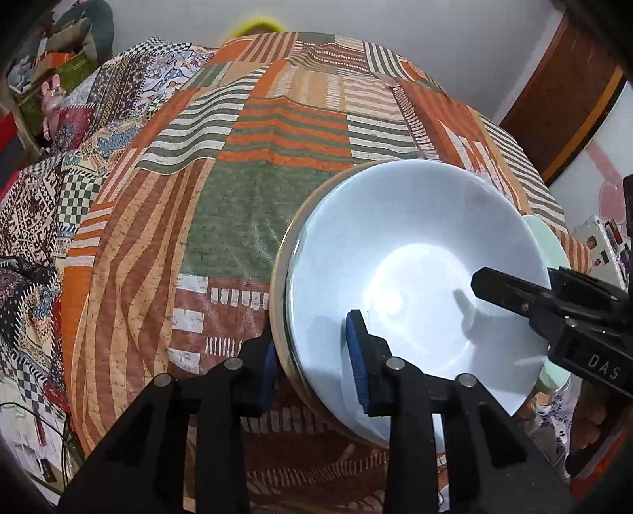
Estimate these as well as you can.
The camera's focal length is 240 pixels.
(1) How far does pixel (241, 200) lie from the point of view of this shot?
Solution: approx. 0.160 metres
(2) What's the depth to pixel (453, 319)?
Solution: approx. 0.132 metres
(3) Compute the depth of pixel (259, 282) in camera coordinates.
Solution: approx. 0.138 metres
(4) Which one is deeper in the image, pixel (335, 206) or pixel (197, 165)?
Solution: pixel (197, 165)
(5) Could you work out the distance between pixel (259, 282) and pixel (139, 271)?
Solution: approx. 0.085 metres
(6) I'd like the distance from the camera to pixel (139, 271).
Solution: approx. 0.129 metres
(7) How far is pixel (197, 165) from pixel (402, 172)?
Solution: approx. 0.155 metres
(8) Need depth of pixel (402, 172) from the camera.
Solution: approx. 0.121 metres
